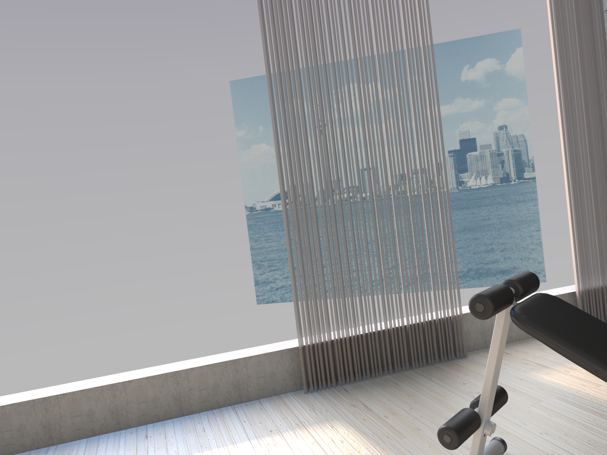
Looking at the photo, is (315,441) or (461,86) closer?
(315,441)

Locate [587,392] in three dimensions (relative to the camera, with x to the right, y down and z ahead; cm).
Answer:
(141, 82, 261)

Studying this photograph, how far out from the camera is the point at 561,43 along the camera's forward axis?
3.60 m

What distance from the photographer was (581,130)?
3641 millimetres

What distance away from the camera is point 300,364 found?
3131 millimetres

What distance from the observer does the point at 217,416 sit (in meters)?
2.87

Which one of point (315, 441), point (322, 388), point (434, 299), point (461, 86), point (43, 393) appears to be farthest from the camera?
point (461, 86)

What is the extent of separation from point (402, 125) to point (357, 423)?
5.77ft

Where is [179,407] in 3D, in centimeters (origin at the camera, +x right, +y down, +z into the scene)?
(-69, 100, 292)

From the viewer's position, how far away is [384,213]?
3242 centimetres

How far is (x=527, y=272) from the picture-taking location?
1.92 m

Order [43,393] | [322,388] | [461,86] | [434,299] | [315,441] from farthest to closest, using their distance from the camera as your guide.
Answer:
[461,86] → [434,299] → [322,388] → [43,393] → [315,441]

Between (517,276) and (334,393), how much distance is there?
1512mm

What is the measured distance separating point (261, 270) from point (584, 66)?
31385mm

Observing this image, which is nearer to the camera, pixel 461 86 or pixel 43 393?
pixel 43 393

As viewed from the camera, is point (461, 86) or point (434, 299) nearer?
point (434, 299)

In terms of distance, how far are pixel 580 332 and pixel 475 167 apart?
3113 centimetres

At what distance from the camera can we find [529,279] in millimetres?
1855

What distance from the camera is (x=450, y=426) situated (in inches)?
68.8

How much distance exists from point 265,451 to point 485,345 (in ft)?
5.91

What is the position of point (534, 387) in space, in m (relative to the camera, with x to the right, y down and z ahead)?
(1.21, 0.84, 2.75)

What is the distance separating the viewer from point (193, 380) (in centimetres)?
295

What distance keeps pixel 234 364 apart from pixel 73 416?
2.88 ft
